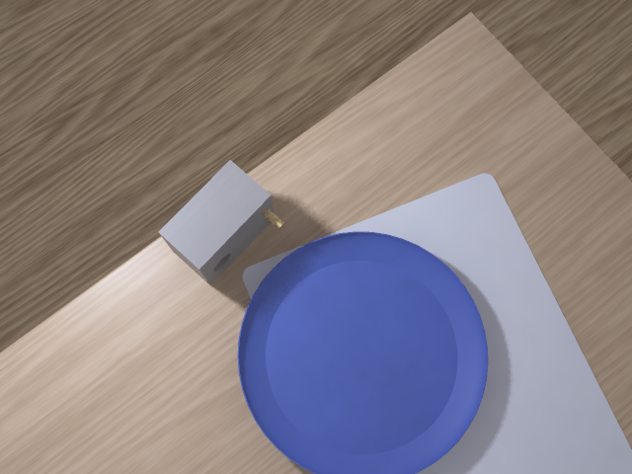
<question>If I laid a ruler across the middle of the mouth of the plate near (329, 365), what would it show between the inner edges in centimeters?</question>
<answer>24</answer>
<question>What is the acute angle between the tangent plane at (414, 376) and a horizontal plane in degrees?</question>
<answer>0</answer>
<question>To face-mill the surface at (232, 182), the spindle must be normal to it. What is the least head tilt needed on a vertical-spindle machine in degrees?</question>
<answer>0</answer>
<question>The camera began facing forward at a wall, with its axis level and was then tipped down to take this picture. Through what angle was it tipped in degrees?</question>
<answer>75</answer>
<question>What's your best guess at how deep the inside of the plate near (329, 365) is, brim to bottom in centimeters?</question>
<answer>2</answer>
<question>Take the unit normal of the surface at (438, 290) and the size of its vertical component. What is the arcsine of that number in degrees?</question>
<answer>66</answer>
